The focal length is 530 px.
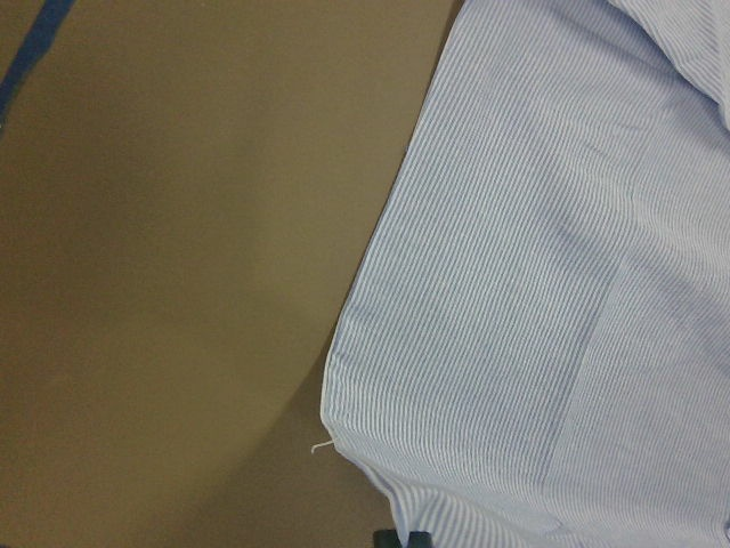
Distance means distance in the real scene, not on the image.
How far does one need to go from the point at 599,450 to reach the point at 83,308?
0.268 m

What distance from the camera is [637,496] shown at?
292 mm

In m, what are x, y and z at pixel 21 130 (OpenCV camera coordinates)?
(-0.145, -0.062, 0.222)

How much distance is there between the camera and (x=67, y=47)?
0.226 metres

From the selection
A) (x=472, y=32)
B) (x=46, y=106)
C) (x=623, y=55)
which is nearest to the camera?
(x=46, y=106)

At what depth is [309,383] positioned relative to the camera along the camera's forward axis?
25.4cm

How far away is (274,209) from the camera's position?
0.248m

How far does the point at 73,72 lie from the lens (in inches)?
8.94

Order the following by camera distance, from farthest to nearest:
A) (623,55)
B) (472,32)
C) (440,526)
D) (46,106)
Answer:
(623,55), (472,32), (46,106), (440,526)

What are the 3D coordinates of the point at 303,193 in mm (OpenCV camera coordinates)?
(-29, -40, 252)

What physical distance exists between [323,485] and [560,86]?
24.1cm

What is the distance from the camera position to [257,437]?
9.76 inches

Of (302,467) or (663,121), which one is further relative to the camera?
(663,121)

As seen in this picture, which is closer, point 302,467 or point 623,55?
point 302,467

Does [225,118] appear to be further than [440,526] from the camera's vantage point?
Yes

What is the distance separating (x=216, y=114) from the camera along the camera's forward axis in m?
0.242

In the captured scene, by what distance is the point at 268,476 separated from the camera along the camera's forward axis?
249 millimetres

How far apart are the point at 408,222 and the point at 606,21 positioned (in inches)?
6.36

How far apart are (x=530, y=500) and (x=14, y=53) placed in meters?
0.321

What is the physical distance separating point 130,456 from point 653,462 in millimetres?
272

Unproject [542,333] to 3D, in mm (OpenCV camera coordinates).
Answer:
(94, 30, 281)

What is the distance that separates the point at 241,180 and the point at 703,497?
0.309 meters

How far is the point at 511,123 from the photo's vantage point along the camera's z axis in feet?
0.916
